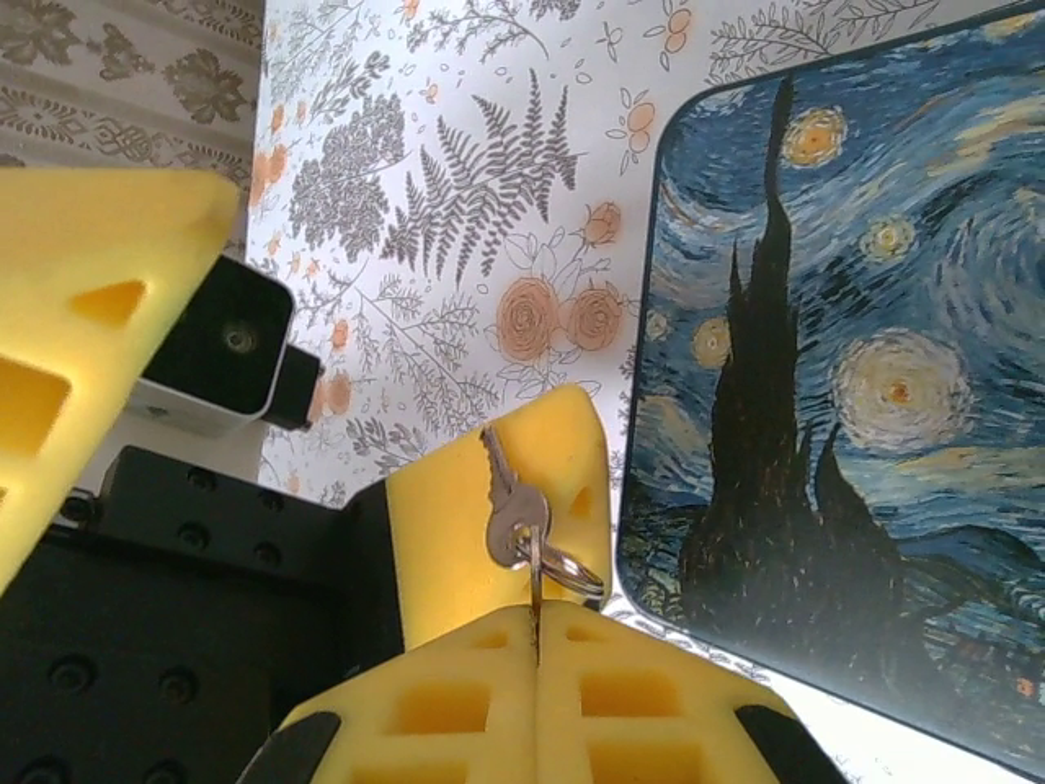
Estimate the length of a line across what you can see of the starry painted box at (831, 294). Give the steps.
Physical size ~ 12.7 cm
Edges: (831, 61), (831, 690)
Apparent size = 690 - 61 = 629 px
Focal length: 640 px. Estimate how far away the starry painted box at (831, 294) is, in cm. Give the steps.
Distance = focal length * physical size / apparent size = 640 * 12.7 / 629 = 12.9 cm
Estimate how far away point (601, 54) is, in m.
0.27
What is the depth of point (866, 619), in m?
0.12
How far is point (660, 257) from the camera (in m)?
0.16
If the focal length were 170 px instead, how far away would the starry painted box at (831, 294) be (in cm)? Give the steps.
Distance = focal length * physical size / apparent size = 170 * 12.7 / 629 = 3.4 cm
